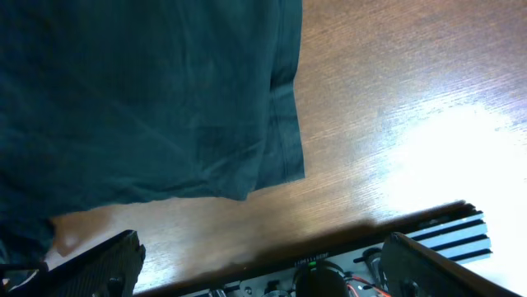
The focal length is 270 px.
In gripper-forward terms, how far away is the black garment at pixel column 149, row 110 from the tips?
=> About 0.236 m along the axis.
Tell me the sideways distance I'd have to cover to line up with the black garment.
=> That's 0.135 m to the left.
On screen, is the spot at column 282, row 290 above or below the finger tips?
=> The spot at column 282, row 290 appears below the finger tips in the photo.
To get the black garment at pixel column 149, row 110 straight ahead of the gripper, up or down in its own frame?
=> Move down.
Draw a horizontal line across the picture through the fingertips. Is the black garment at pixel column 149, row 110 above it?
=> Yes.
